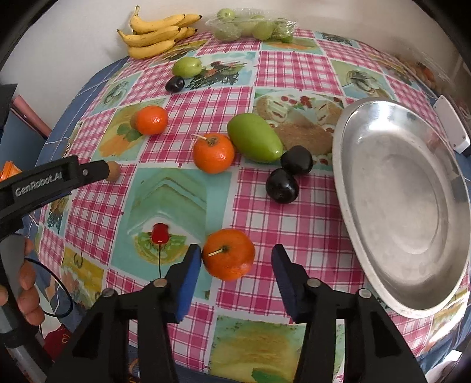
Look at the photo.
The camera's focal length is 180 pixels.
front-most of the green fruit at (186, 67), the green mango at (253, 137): green mango
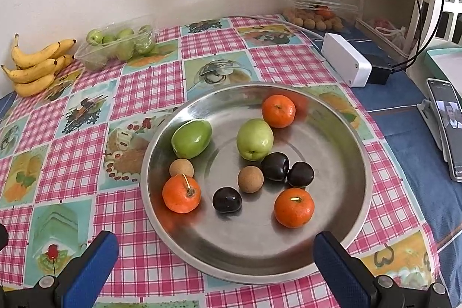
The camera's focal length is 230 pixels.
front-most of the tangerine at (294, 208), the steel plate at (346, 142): tangerine
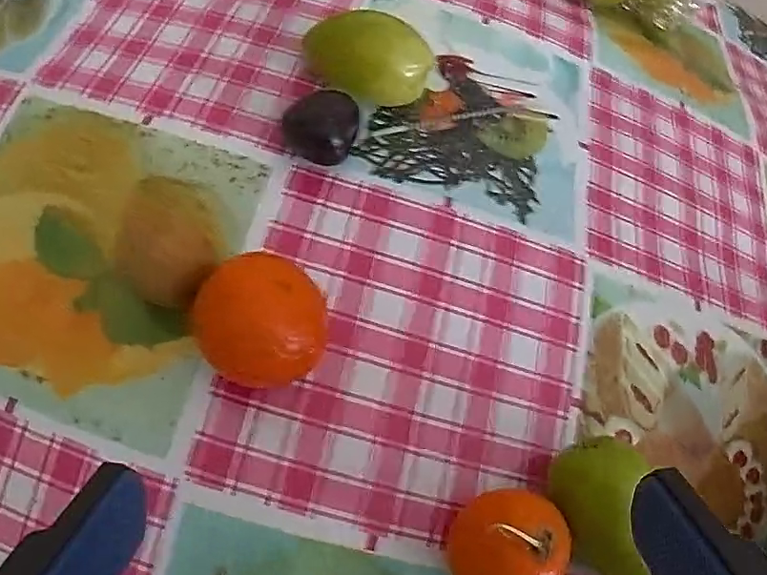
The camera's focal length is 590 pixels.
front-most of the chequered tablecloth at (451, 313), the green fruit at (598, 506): green fruit
